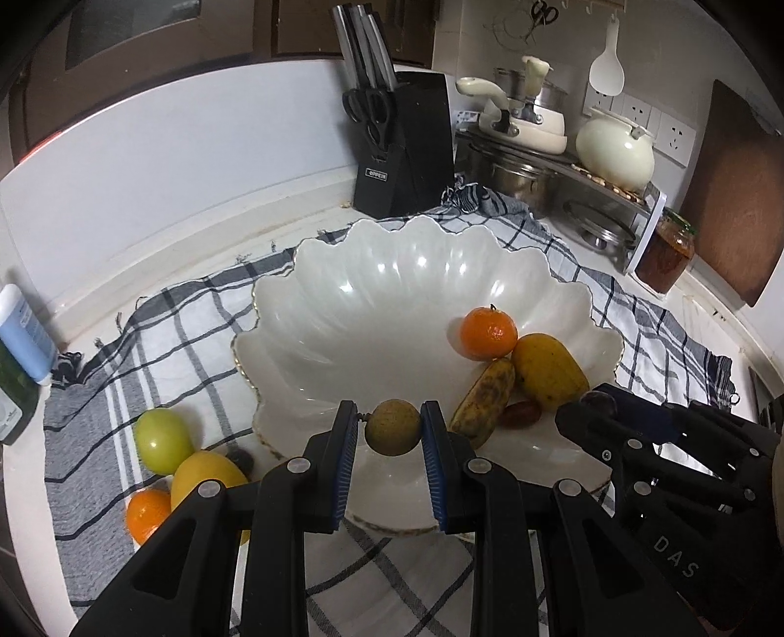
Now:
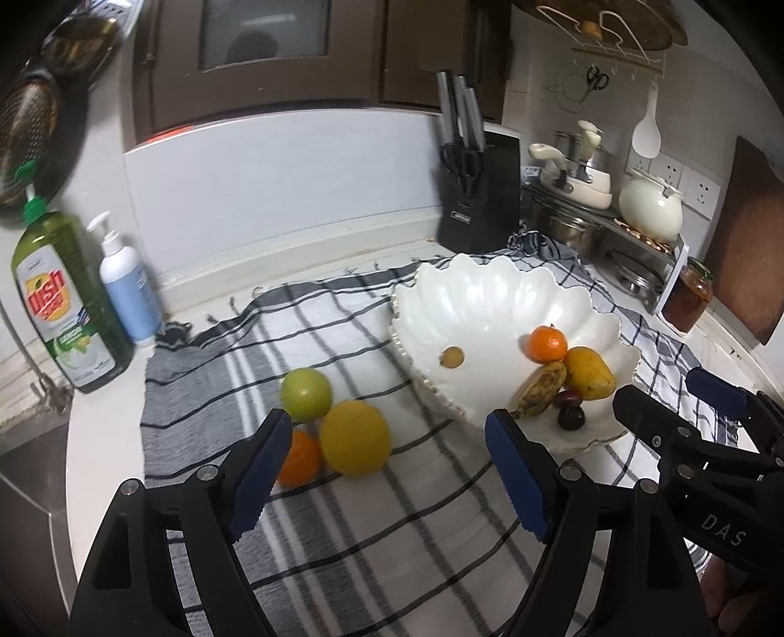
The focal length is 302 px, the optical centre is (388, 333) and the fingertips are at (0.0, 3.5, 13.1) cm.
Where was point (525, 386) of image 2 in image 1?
[455, 407]
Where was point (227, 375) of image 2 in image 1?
[106, 414]
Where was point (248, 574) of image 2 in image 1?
out of view
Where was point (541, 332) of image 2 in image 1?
[478, 318]
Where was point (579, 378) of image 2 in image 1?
[535, 382]
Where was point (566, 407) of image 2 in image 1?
[519, 427]
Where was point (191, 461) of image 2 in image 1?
[84, 520]
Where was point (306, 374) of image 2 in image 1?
[155, 420]
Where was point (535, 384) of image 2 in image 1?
[471, 402]
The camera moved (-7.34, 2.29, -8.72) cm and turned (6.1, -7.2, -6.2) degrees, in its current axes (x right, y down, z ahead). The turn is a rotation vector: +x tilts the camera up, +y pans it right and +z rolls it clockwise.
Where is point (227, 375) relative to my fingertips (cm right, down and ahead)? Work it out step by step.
Same point in image 1: (106, 414)
Lens distortion: too large to triangulate
Estimated depth ≈ 29.5 cm
Right of the camera ≈ -17.7 cm
Down from the camera ≈ 4.6 cm
Offset = (right, down, depth) - fingertips = (-17.7, 4.6, 29.5) - (0.0, 3.5, 13.1) = (-17.7, 1.1, 16.4) cm
Would the fingertips close on that exact spot? no
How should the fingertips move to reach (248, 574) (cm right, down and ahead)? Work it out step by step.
Same point in image 1: out of view, so can't triangulate
Estimated depth ≈ 15.0 cm
Right of the camera ≈ -10.2 cm
Down from the camera ≈ 17.6 cm
Offset = (right, down, depth) - fingertips = (-10.2, 17.6, 15.0) - (0.0, 3.5, 13.1) = (-10.2, 14.1, 1.9) cm
Would the fingertips close on that exact spot? no
